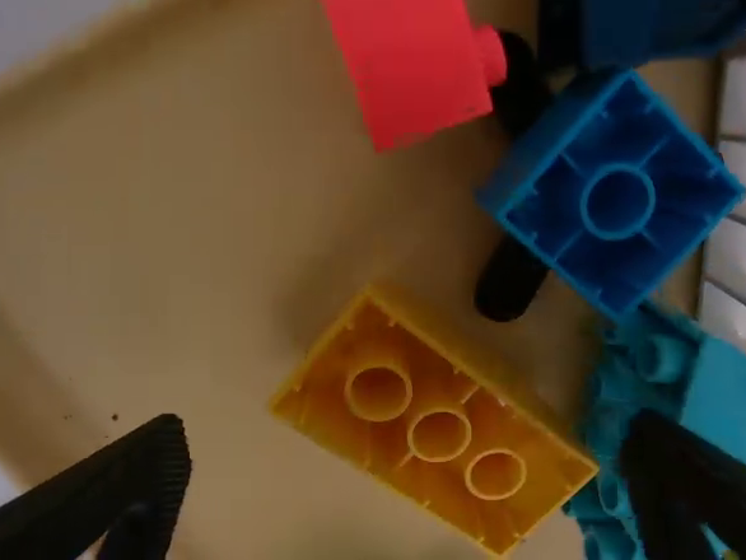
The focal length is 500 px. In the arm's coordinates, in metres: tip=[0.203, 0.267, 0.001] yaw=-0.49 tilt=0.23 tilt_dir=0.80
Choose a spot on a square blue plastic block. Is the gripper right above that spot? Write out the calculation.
Square blue plastic block: at (618, 203)
Going straight down, the gripper lands at: (402, 407)
Offset right in the image ≈ 0.041 m
Offset up in the image ≈ 0.044 m
Image right, in the arm's axes = (cos(yaw), sin(yaw)) = (cos(-0.49), sin(-0.49)) = (0.882, -0.471)
Image up, in the arm's axes = (-sin(yaw), cos(yaw)) = (0.471, 0.882)
Move = offset right · image right + offset up · image up = 0.041 · (0.882, -0.471) + 0.044 · (0.471, 0.882) = (0.057, 0.019) m
Goal = tip + move = (0.203, 0.267) + (0.057, 0.019) = (0.260, 0.286) m
Length of the move = √(0.057² + 0.019²) = 0.060 m
Lined up (within 0.02 m)? 0.060 ≥ 0.02, so no
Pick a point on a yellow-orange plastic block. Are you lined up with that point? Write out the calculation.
Yellow-orange plastic block: at (442, 433)
Going straight down, the gripper lands at: (402, 407)
Offset right in the image ≈ 0.010 m
Offset up in the image ≈ -0.010 m
Image right, in the arm's axes = (cos(yaw), sin(yaw)) = (cos(-0.49), sin(-0.49)) = (0.882, -0.471)
Image up, in the arm's axes = (-sin(yaw), cos(yaw)) = (0.471, 0.882)
Move = offset right · image right + offset up · image up = 0.010 · (0.882, -0.471) + (-0.010) · (0.471, 0.882) = (0.004, -0.014) m
Goal = tip + move = (0.203, 0.267) + (0.004, -0.014) = (0.207, 0.253) m
Length of the move = √(0.004² + (-0.014)²) = 0.015 m
Lined up (within 0.02 m)? 0.015 < 0.02, so yes
